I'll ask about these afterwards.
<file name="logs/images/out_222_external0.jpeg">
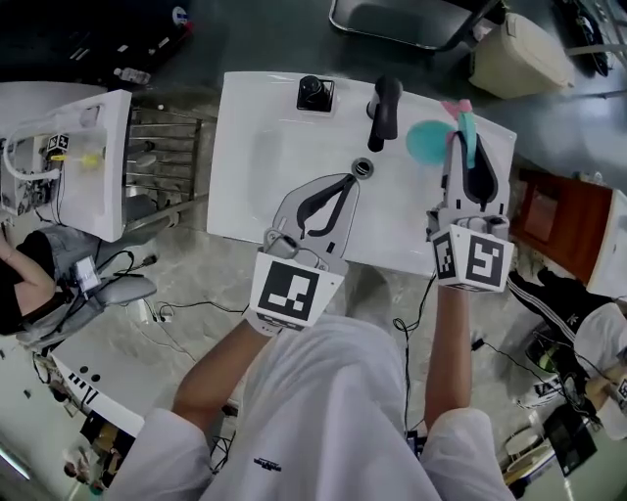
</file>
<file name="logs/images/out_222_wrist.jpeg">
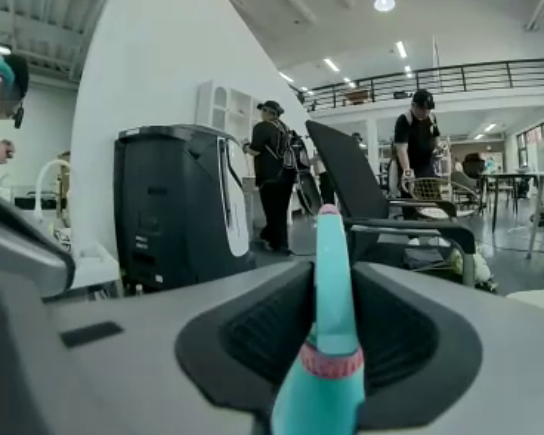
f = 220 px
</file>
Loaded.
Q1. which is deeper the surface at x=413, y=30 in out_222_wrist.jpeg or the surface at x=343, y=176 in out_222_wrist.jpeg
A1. surface at x=413, y=30 in out_222_wrist.jpeg

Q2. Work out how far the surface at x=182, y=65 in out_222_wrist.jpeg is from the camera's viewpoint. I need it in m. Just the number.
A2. 2.18

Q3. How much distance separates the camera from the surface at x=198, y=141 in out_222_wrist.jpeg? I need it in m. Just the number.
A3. 1.18

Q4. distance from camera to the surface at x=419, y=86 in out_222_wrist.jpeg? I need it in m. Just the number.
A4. 4.17

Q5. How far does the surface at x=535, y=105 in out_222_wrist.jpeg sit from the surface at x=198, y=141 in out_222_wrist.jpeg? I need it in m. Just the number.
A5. 6.39

